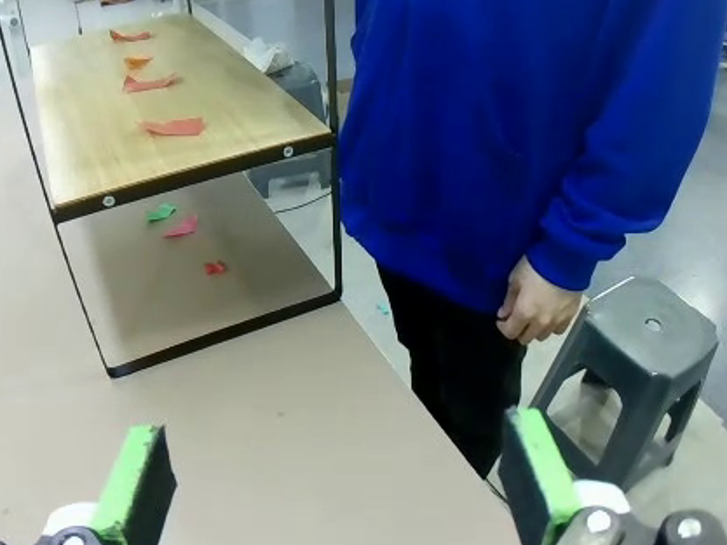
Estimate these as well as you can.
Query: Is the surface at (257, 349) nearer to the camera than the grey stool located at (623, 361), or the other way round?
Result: The surface at (257, 349) is closest.
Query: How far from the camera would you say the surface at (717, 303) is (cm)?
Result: It's about 181.3 centimeters away.
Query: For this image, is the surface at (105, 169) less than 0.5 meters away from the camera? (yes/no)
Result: Yes
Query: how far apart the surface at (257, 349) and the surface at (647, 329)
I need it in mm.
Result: Looks like 913 millimeters.
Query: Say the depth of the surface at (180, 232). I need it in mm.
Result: 628 millimeters from the camera.
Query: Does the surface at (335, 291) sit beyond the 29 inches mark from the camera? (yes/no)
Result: No
